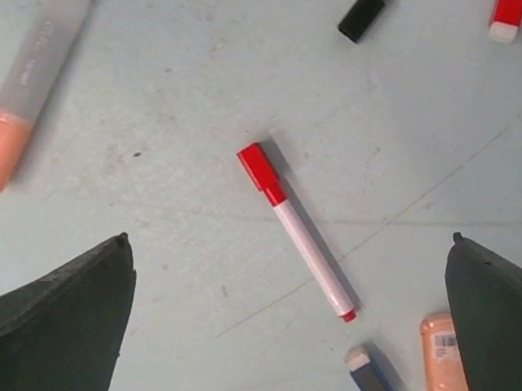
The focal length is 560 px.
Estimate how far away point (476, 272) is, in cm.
12.5
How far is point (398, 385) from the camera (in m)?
0.30
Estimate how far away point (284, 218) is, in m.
0.29
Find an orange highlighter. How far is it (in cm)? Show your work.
Pixel: (51, 35)
Edge pixels: (7, 80), (46, 98)
Span in pixels = √((46 - 7)² + (98 - 80)²) = 43 px
Actual span ≈ 2.1 cm
Depth = focal length × actual span / span in pixels = 560 × 2.1 / 43 = 27.3 cm
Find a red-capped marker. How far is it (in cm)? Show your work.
Pixel: (257, 165)
Edge pixels: (246, 147), (349, 321)
Span in pixels = √((349 - 246)² + (321 - 147)²) = 202 px
Actual span ≈ 10.4 cm
Depth = focal length × actual span / span in pixels = 560 × 10.4 / 202 = 28.8 cm
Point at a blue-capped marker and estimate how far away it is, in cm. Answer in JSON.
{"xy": [368, 378], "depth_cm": 28.5}
